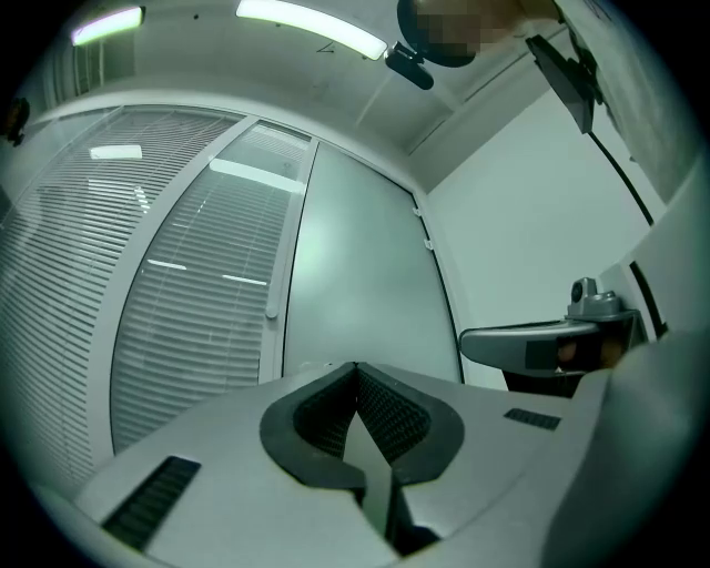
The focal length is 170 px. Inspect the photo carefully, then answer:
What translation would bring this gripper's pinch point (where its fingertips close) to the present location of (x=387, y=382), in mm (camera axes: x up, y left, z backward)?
(3, -8, 34)

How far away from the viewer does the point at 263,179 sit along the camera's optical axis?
58.0cm

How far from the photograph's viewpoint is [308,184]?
2.313ft

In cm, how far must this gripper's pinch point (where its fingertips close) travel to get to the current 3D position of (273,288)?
40.3

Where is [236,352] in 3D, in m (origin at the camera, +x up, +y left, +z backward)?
(-0.168, 0.283, -0.336)

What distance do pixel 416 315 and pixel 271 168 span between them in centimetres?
94.3

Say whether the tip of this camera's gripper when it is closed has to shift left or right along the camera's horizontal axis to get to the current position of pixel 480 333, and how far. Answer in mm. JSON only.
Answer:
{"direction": "right", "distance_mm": 89}

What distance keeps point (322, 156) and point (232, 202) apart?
2.173 ft

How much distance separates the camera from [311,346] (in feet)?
1.46

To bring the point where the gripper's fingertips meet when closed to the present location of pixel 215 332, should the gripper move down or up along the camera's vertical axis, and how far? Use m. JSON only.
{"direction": "down", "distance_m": 0.068}

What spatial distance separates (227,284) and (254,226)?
0.21 m

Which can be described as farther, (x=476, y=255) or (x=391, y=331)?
(x=476, y=255)

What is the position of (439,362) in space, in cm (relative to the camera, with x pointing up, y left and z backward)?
(-37.6, -39.6, -69.4)

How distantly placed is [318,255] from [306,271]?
0.270 feet

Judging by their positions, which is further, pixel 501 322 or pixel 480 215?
pixel 480 215

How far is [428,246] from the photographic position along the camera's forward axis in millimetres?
1068

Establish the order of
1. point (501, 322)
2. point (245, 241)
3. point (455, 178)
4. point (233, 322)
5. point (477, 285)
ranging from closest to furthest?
point (233, 322) → point (245, 241) → point (501, 322) → point (477, 285) → point (455, 178)

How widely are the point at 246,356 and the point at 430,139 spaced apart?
3025mm

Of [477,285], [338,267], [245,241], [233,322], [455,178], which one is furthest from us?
[455,178]

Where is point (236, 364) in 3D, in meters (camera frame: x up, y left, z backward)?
(-0.195, 0.279, -0.325)

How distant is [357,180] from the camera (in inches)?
37.29

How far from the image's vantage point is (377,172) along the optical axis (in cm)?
116.5

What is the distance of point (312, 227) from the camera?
616 millimetres

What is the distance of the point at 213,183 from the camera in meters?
0.46

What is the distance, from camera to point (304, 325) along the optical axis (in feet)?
1.51

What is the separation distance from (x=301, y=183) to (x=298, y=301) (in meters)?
0.54

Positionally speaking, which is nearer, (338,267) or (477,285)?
(338,267)
